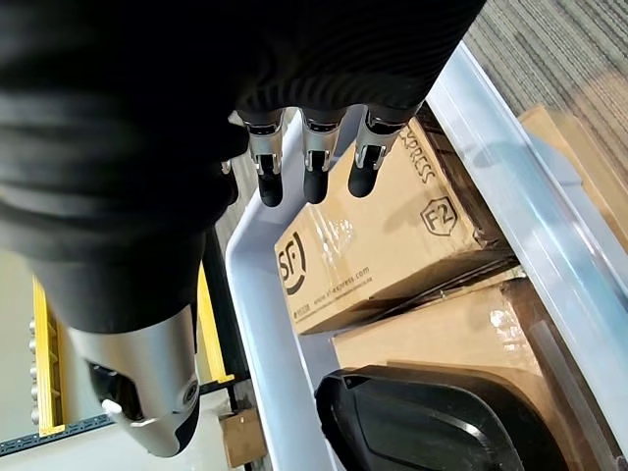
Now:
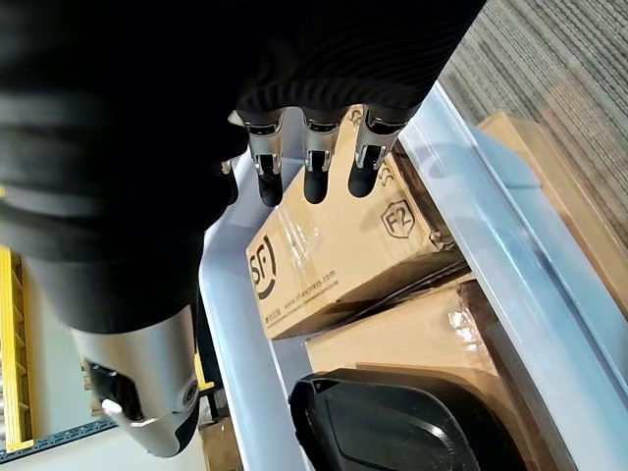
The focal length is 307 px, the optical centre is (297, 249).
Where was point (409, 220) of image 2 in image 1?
[451, 217]
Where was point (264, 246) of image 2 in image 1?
[293, 243]
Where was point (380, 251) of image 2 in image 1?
[418, 249]
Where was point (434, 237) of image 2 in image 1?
[477, 235]
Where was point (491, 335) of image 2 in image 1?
[534, 334]
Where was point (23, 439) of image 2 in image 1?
[54, 423]
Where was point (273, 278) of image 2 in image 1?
[302, 274]
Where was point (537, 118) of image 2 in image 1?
[575, 111]
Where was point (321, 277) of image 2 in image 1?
[353, 273]
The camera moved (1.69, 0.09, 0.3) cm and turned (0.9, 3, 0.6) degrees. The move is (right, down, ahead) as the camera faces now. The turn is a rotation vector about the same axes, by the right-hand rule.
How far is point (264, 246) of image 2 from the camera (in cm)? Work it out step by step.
Same point in image 1: (293, 243)
Lens distortion: small
Without the rotation = (293, 243) rotated by (-0.9, -3, -0.6) degrees = (277, 248)
Shift in x = 277 - 264 = 13 px
Pixels from centre = 277 - 297 = -20 px
Depth = (focal length * move right - pixels from centre * move ahead) / shift = (307 * 1.69 - (-20) * 0.3) / 13 = (518.83 - (-6)) / 13 = 524.83 / 13 = 40.4 cm
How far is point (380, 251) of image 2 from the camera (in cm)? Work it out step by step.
Same point in image 1: (418, 249)
Lens distortion: small
Without the rotation = (418, 249) rotated by (-0.9, -3, -0.6) degrees = (400, 253)
Shift in x = 400 - 380 = 20 px
Pixels from centre = 400 - 297 = 103 px
Depth = (focal length * move right - pixels from centre * move ahead) / shift = (307 * 1.69 - 103 * 0.3) / 20 = (518.83 - 30.9) / 20 = 487.93 / 20 = 24.4 cm
